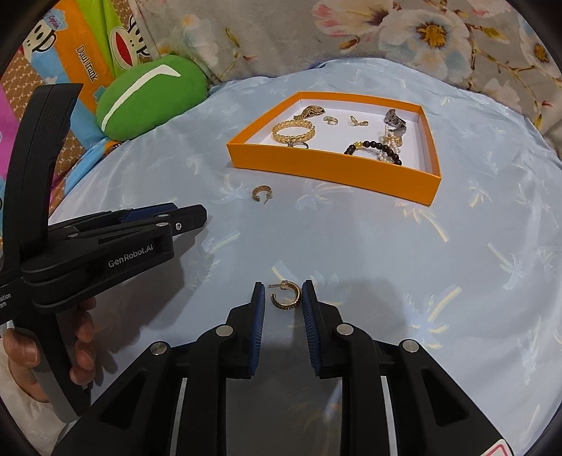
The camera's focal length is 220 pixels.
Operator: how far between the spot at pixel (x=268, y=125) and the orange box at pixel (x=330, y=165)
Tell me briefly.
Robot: Close to 138mm.
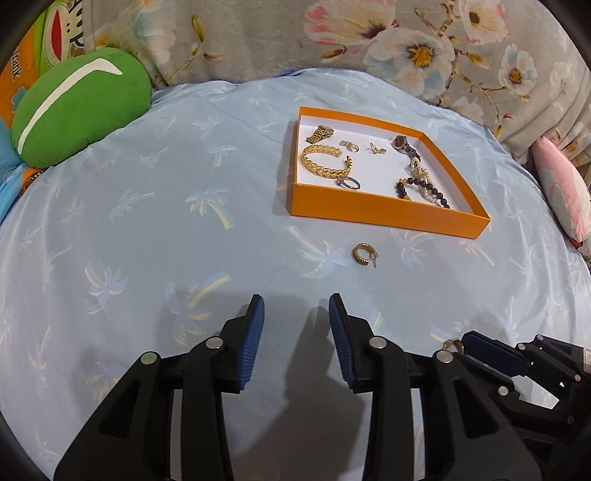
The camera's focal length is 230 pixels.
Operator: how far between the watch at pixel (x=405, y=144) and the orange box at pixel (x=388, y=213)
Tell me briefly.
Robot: Close to 183mm.
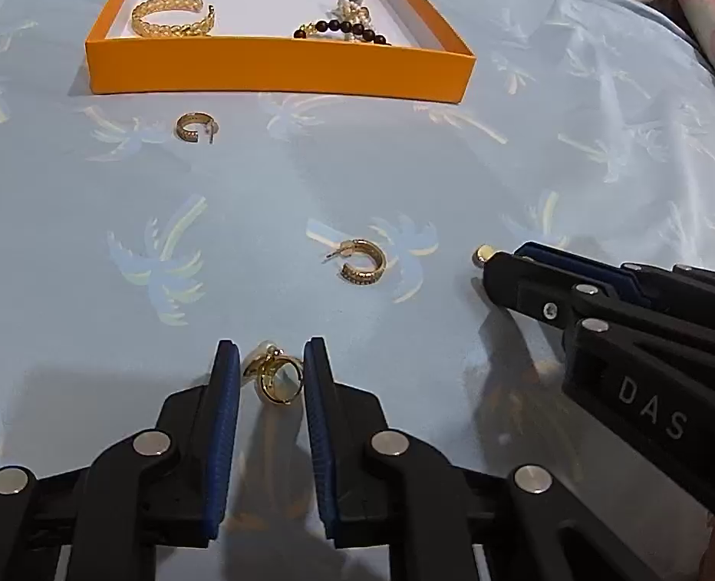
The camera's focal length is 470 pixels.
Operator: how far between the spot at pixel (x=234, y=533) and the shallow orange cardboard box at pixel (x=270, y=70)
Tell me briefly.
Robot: Close to 204mm.
